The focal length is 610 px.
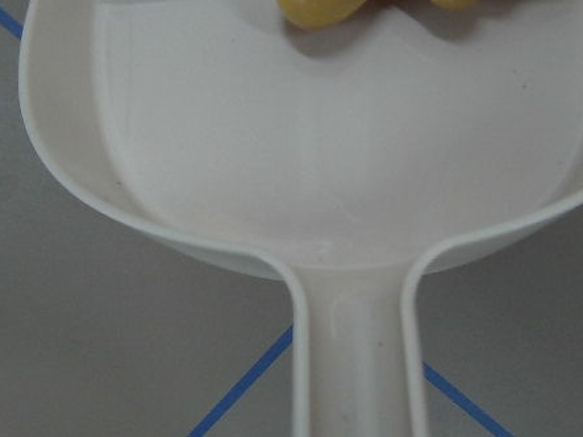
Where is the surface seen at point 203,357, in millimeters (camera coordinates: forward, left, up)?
(506, 72, -113)

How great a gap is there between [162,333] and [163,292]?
0.037 metres

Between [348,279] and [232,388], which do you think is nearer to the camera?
[348,279]

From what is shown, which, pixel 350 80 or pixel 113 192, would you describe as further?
pixel 350 80

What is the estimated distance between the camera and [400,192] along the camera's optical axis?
0.209 metres

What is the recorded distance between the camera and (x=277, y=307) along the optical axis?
0.480 meters

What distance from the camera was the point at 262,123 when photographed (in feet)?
0.726

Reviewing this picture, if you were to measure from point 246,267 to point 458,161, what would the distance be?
0.089 m

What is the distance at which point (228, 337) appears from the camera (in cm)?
49.6

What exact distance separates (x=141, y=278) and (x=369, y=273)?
0.366 metres

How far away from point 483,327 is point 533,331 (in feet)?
0.118

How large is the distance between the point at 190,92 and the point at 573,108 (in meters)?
0.139

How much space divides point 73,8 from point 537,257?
34.3cm

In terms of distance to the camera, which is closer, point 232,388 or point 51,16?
point 51,16

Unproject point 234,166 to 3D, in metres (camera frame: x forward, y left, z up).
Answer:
(0.216, 0.020, 0.018)

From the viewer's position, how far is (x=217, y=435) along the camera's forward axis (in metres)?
0.527

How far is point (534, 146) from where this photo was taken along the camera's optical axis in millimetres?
211

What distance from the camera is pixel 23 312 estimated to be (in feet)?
1.724

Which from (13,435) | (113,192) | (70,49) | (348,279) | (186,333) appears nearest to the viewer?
(348,279)

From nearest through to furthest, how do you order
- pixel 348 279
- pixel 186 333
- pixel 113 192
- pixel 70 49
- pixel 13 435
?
pixel 348 279 < pixel 113 192 < pixel 70 49 < pixel 186 333 < pixel 13 435

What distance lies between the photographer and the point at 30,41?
0.208 metres

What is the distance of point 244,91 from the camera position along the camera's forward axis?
0.226m

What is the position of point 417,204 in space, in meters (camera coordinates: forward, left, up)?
(0.207, -0.043, 0.005)
